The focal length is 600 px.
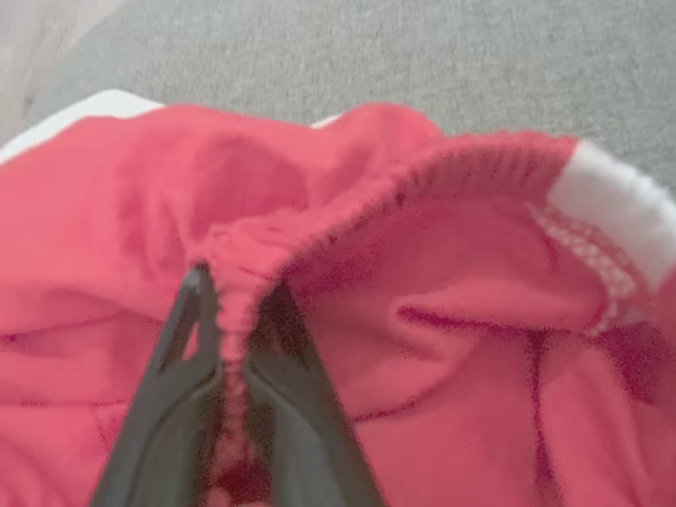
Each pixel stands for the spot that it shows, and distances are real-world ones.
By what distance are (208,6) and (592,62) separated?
0.506 feet

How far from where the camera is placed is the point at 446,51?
7.72 inches

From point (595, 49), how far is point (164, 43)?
0.533 ft

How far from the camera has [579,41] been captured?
185mm

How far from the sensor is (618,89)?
174 mm

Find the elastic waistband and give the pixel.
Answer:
(488,154)

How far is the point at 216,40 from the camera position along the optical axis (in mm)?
233

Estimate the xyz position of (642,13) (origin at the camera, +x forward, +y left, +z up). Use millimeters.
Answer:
(185, -88, 70)

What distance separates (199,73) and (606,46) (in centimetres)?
13.7

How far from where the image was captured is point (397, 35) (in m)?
0.205

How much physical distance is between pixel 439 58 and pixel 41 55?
850mm

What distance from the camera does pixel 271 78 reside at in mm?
211

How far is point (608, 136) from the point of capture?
16.7 centimetres

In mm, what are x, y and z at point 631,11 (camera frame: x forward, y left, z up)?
(187, -86, 71)

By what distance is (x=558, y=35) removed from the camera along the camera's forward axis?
0.616ft
